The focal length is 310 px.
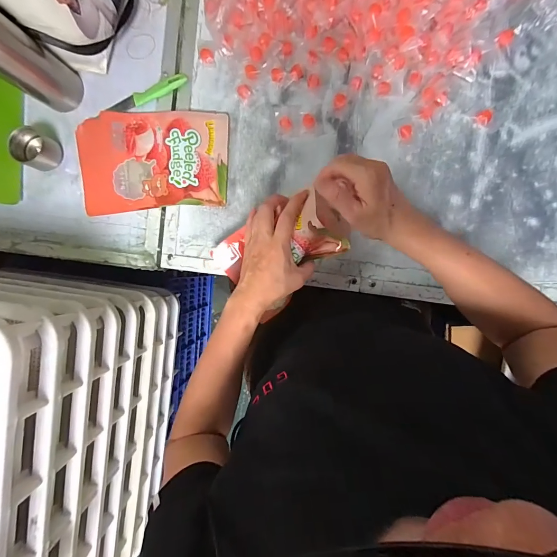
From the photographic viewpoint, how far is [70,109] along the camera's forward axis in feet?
1.89

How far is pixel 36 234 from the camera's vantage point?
58.5cm

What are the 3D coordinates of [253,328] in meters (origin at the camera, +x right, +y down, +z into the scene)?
(-0.034, 0.067, 0.415)

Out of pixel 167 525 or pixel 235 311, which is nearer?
pixel 167 525

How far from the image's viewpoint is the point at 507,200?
499 mm

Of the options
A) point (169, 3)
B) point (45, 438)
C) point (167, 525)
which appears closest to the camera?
point (167, 525)

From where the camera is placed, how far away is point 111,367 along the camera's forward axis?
507 millimetres

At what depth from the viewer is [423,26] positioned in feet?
1.58

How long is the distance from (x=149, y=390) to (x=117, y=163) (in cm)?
45.3

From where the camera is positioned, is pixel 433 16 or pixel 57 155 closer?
pixel 433 16

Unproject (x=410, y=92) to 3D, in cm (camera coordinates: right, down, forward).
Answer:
(21.5, -30.2, 50.4)

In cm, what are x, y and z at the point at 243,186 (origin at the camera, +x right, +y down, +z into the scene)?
(-6.1, -16.2, 54.6)

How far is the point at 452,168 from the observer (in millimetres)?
504

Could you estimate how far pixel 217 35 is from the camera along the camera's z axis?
485mm

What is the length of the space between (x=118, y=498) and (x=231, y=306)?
0.47m

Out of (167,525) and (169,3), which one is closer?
(167,525)

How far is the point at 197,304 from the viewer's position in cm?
107.6

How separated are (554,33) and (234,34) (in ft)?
1.64

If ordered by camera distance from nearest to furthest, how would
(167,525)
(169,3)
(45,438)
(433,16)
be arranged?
(167,525), (45,438), (433,16), (169,3)

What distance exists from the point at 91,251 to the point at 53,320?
0.712 feet

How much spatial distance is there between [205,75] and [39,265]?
2.575 ft

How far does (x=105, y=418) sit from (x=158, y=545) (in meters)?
0.28

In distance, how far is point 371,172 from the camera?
1.130 ft
